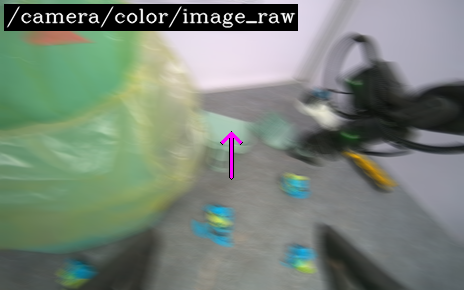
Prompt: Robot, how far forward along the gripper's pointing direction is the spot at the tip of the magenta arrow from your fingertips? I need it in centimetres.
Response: 36.4

